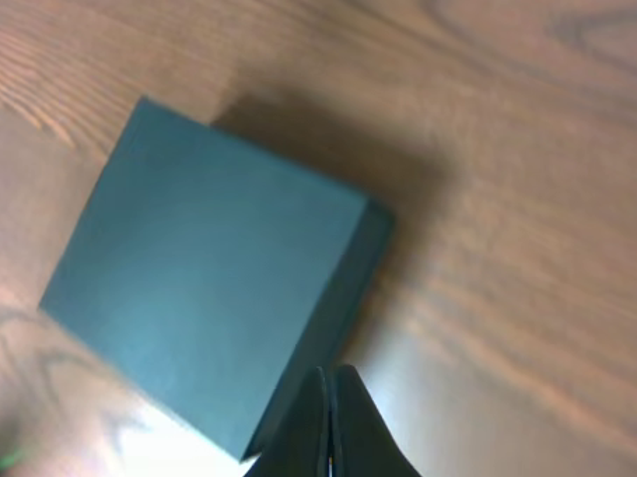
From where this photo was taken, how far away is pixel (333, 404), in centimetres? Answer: 7.5
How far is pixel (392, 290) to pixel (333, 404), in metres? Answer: 0.275
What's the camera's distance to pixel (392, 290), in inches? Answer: 13.6
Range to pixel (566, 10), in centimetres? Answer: 31.3
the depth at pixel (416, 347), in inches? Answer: 13.2
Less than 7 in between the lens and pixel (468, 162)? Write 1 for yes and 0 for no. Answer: 0
